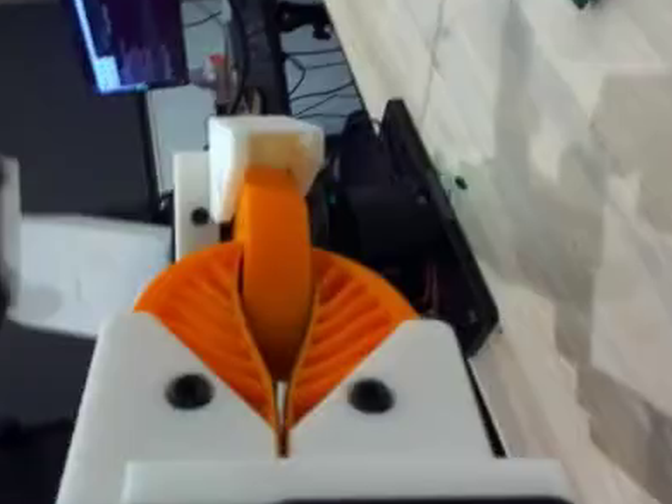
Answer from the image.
From the lens, the spot at (124, 135) is about 284.5 centimeters away.
From the camera, the spot at (162, 85) is more distant than the spot at (597, 252) by 199.6 centimeters.
As for the spot at (274, 277) and the spot at (468, 195), the farther away is the spot at (468, 195).
The spot at (554, 116) has a depth from the camera of 32.5 centimeters.
The distance from the camera to the spot at (535, 38) is 32.9 centimeters.
The distance separating the spot at (468, 195) and the spot at (274, 277) is roughly 27.7 centimeters.
